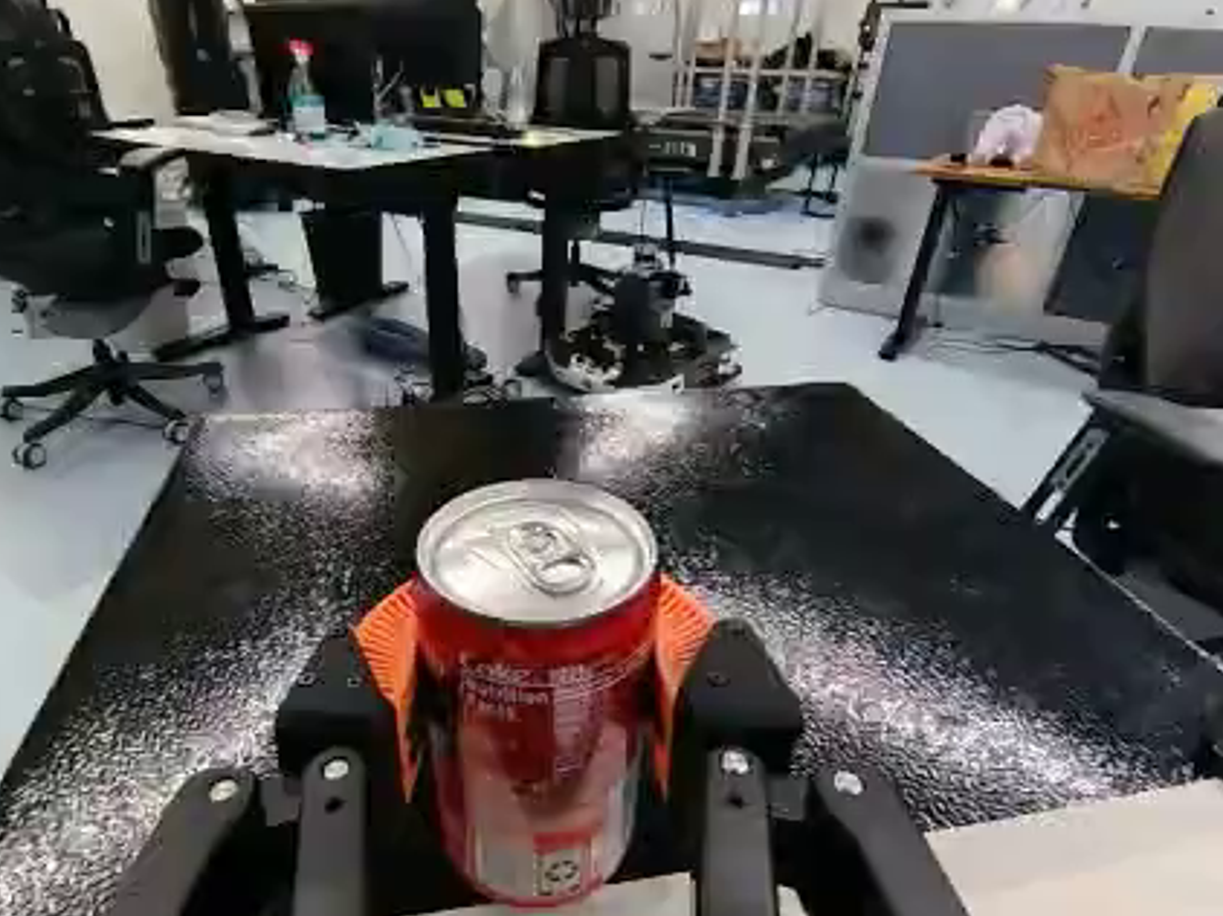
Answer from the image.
The red drink can located at <540, 569> has a width of 4.8 cm.
Taking its longest dimension, the red drink can located at <540, 569> measures about 11.1 cm.
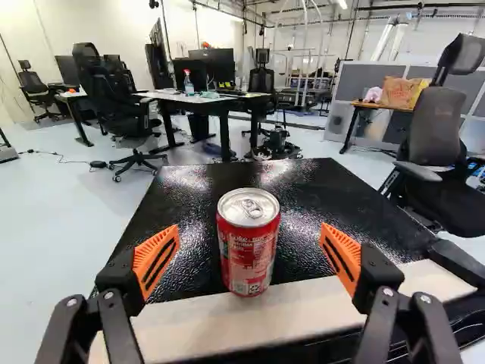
The red can located at <248, 218> has a width of 5.0 cm.
Taking its longest dimension, the red can located at <248, 218> measures about 11.0 cm.
